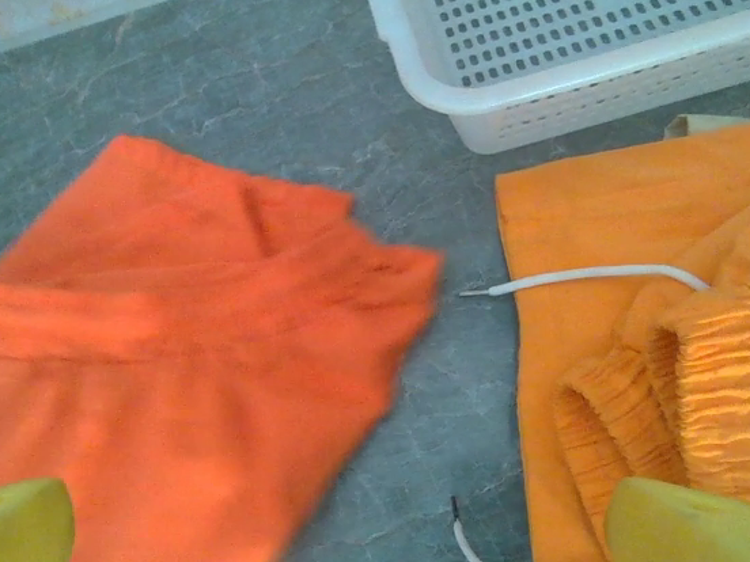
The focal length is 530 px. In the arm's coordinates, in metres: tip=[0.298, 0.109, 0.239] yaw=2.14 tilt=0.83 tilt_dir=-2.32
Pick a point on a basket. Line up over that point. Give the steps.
Basket: at (518, 65)
Going straight down, the gripper lands at: (447, 498)
Error right in the image: about 0.071 m
Error up in the image: about 0.284 m
Image right, in the arm's axes = (cos(yaw), sin(yaw)) = (cos(2.14), sin(2.14)) = (-0.539, 0.842)
Image up, in the arm's axes = (-sin(yaw), cos(yaw)) = (-0.842, -0.539)
Move = error right * image right + error up * image up = 0.071 * (-0.539, 0.842) + 0.284 * (-0.842, -0.539) = (-0.277, -0.093) m
Goal = tip + move = (0.298, 0.109) + (-0.277, -0.093) = (0.021, 0.016) m
Length of the move = sqrt((-0.277)^2 + (-0.093)^2) = 0.292 m
Lined up before moving (within 0.02 m)? 0.292 >= 0.02, so no
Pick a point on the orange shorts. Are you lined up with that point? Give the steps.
Orange shorts: at (184, 346)
Going straight down, the gripper lands at: (447, 498)
Error right in the image: about -0.148 m
Error up in the image: about 0.088 m
Image right, in the arm's axes = (cos(yaw), sin(yaw)) = (cos(2.14), sin(2.14)) = (-0.539, 0.842)
Image up, in the arm's axes = (-sin(yaw), cos(yaw)) = (-0.842, -0.539)
Move = error right * image right + error up * image up = -0.148 * (-0.539, 0.842) + 0.088 * (-0.842, -0.539) = (0.006, -0.172) m
Goal = tip + move = (0.298, 0.109) + (0.006, -0.172) = (0.304, -0.063) m
Length of the move = sqrt(0.006^2 + (-0.172)^2) = 0.172 m
Lined up (within 0.02 m)? 0.172 >= 0.02, so no
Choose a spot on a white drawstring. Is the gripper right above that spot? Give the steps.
White drawstring: at (629, 269)
Going straight down, the gripper lands at: (447, 498)
Error right in the image: about 0.101 m
Error up in the image: about 0.106 m
Image right, in the arm's axes = (cos(yaw), sin(yaw)) = (cos(2.14), sin(2.14)) = (-0.539, 0.842)
Image up, in the arm's axes = (-sin(yaw), cos(yaw)) = (-0.842, -0.539)
Move = error right * image right + error up * image up = 0.101 * (-0.539, 0.842) + 0.106 * (-0.842, -0.539) = (-0.144, 0.028) m
Goal = tip + move = (0.298, 0.109) + (-0.144, 0.028) = (0.154, 0.137) m
Length of the move = sqrt((-0.144)^2 + 0.028^2) = 0.147 m
Lined up (within 0.02 m)? 0.147 >= 0.02, so no
